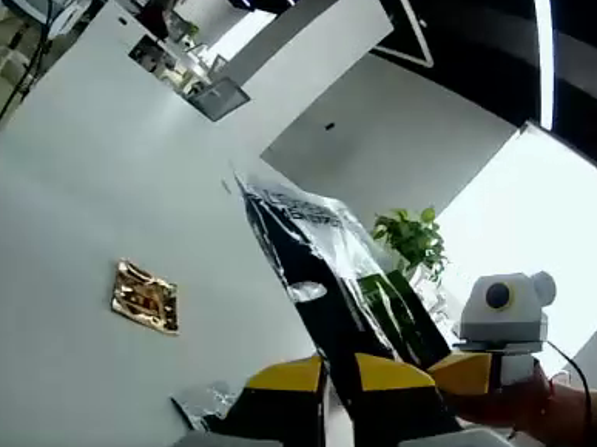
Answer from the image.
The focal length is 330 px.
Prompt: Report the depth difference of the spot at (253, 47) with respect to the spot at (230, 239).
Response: Just about 2.54 m.

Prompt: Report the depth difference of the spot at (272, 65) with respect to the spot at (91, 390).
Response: Just about 2.67 m.

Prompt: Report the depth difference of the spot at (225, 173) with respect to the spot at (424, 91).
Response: Just about -2.54 m.

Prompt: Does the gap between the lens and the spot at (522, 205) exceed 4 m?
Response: Nope

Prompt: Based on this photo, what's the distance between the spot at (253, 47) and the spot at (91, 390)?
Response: It's about 3.51 m.

